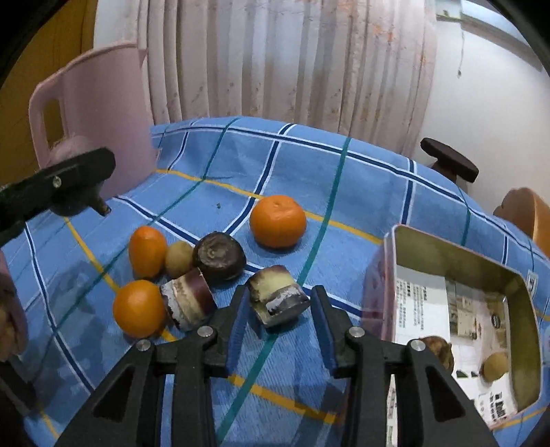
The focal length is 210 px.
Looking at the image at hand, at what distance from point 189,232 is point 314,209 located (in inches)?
4.89

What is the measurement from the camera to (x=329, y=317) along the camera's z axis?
8.9 centimetres

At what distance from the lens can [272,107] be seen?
95.2 centimetres

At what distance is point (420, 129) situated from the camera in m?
1.68

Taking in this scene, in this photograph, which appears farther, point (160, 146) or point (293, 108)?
point (293, 108)

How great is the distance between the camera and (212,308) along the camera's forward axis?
116 millimetres

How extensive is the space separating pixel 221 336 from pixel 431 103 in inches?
100.82

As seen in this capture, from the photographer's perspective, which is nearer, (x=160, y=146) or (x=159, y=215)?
(x=159, y=215)

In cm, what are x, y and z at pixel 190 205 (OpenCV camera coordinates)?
(-9.4, -3.5, 21.4)

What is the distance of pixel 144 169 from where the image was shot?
0.25m

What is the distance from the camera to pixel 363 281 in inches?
6.39

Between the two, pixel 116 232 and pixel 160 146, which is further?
pixel 160 146

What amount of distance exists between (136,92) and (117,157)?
0.10 metres

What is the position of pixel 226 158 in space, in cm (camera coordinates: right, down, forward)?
(-6.2, -9.7, 24.3)

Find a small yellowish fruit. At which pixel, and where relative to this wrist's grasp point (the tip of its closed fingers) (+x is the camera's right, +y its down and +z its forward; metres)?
(179,259), offset (-0.072, -0.021, 0.012)

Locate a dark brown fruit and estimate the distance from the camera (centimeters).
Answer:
(219, 255), 14.4 centimeters

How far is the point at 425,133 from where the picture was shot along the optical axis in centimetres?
166.5

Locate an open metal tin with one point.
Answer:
(461,261)

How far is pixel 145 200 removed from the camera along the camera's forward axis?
21.8cm

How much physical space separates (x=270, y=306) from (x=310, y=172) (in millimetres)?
150
